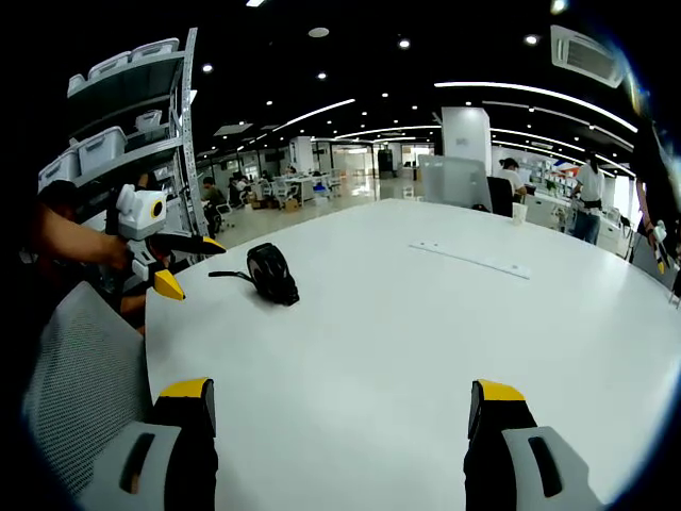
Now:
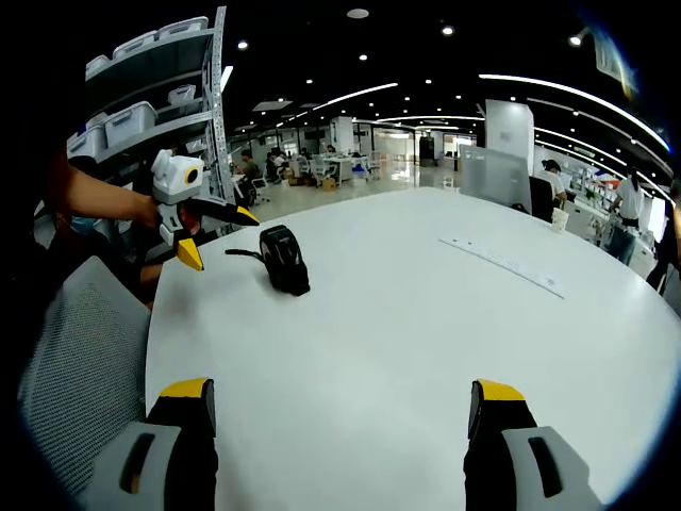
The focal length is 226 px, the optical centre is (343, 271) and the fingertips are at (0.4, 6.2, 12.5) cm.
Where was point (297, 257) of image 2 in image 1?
[285, 270]
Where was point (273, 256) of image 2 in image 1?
[263, 271]
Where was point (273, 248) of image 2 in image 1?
[263, 264]
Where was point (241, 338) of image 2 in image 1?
[234, 353]
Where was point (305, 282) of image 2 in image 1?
[295, 293]
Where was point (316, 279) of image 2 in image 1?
[303, 291]
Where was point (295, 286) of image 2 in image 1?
[286, 297]
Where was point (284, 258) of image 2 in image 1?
[274, 271]
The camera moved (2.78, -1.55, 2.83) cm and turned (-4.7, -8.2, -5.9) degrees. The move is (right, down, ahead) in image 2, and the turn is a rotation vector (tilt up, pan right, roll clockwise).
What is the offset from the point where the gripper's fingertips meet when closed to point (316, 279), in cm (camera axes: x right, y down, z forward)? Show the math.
In image 1: (303, 291)
Lens distortion: small
Corrected for the turn = (303, 291) rotated by (4.7, 8.2, 5.9) degrees = (335, 270)
Parallax in x = 335 − 316 = 19 px
Pixels from centre = 335 − 343 = -8 px
Depth = (focal length × move right − pixels from centre × move ahead) ÷ parallax = (226 × 2.78 − (-8) × 2.83) ÷ 19 = (628.28 − (-22.64)) ÷ 19 = 650.92 ÷ 19 = 34.3 cm
Right of the camera = (x − centre x) × depth ÷ focal length = (316 − 343) × 34.3 ÷ 226 = -4.1 cm
Down from the camera = (y − centre y) × depth ÷ focal length = (279 − 271) × 34.3 ÷ 226 = 1.2 cm
Offset = (right, down, depth) − fingertips = (-4.1, 1.2, 34.3) − (0.4, 6.2, 12.5) = (-4.5, -5.0, 21.8) cm
Between the fingers? no
